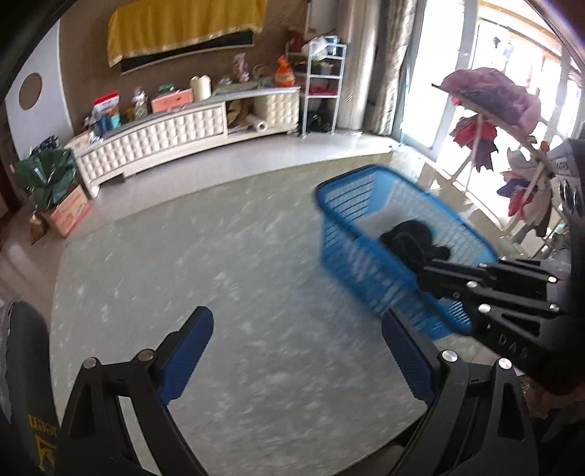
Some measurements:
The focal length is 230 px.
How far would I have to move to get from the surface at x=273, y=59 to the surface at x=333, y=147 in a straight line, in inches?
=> 35.3 inches
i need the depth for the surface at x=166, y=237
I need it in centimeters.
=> 37.5 centimeters
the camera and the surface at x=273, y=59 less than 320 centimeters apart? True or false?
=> True
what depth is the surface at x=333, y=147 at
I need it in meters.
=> 1.578 meters
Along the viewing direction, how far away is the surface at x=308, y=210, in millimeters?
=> 447 millimeters
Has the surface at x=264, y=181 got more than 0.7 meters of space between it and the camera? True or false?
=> False
